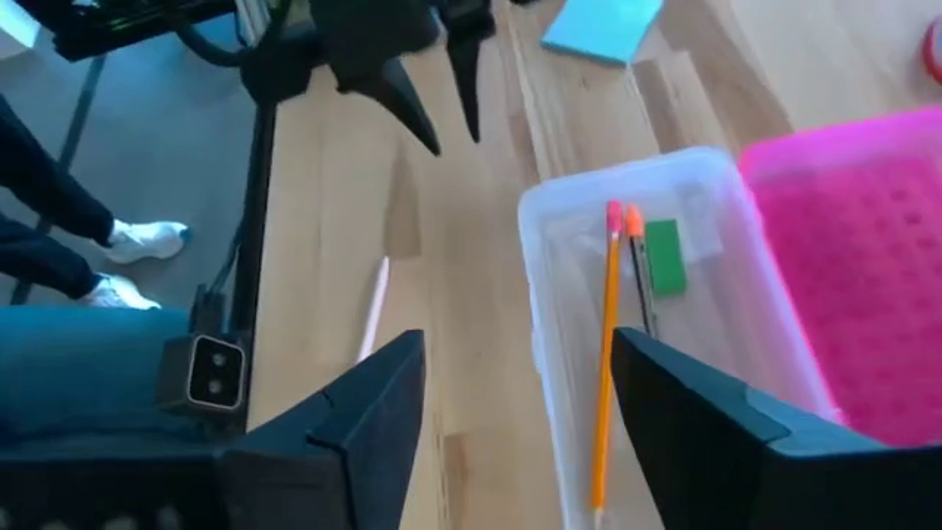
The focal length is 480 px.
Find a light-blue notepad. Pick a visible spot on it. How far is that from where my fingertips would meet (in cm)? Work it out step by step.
Where the fingertips would meet: pixel (524, 348), depth ≈ 10.9 cm
Light-blue notepad: pixel (599, 28), depth ≈ 39.6 cm
Ahead = object depth - fingertip depth = 39.6 - 10.9 = 28.7 cm
Right of the fingertips ≈ 9.1 cm
Down from the fingertips ≈ -21.7 cm
Total distance = sqrt(ahead^2 + right^2 + down^2) = sqrt(28.7^2 + 9.1^2 + (-21.7)^2) = 37.1 cm
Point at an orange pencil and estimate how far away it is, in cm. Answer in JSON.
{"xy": [613, 214], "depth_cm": 31.8}
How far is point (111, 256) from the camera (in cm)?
147.4
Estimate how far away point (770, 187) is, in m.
0.31
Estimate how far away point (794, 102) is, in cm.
33.3
